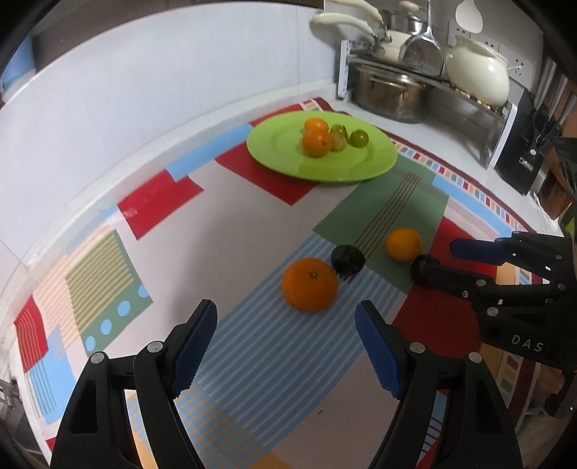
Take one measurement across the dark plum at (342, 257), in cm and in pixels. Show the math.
Actual span ≈ 2.9 cm
Endpoints: (333, 249), (359, 272)
Span in the image = √((359 - 333)² + (272 - 249)²) = 35 px
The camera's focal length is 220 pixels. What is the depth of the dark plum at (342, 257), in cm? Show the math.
Depth = focal length × actual span / span in the image = 220 × 2.9 / 35 = 18.2 cm
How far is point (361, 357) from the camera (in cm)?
14.4
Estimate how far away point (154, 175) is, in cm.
25.9
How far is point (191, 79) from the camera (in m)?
0.226
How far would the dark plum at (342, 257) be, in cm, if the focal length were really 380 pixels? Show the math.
Depth = focal length × actual span / span in the image = 380 × 2.9 / 35 = 31.5 cm
